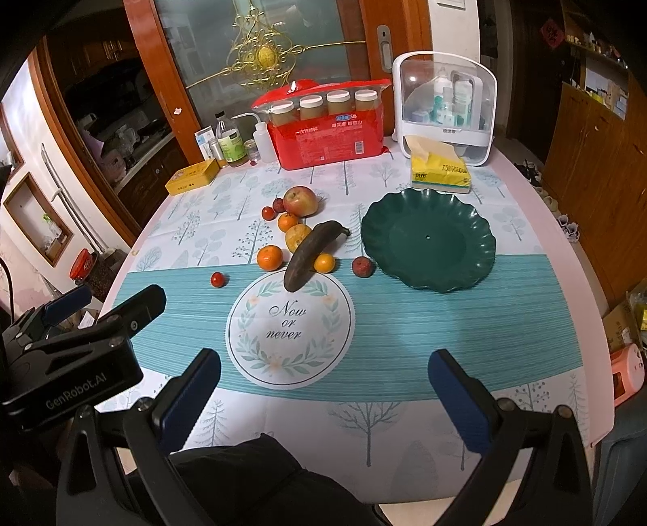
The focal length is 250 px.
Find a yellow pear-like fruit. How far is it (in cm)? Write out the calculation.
Location: (298, 238)
Opposite edges: (286, 246), (305, 224)
Size in the image = √((305 - 286)² + (246 - 224)²) = 29 px
True size ≈ 4.9 cm
Distance from the camera = focal length · true size / size in the image = 250 · 4.9 / 29 = 42.2 cm
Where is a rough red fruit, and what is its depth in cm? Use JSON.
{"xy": [363, 266], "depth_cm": 37.2}
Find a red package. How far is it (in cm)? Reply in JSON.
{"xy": [332, 136], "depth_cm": 53.9}
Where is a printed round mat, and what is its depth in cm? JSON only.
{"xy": [290, 330], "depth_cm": 35.6}
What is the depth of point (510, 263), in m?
0.35
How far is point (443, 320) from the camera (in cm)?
32.2
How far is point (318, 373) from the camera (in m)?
0.31
